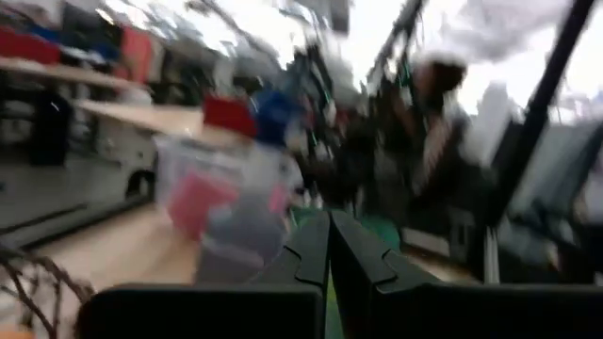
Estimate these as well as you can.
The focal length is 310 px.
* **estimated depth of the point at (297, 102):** 0.34 m
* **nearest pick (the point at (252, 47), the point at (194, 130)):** The point at (194, 130)
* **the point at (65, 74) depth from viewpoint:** 2.51 m
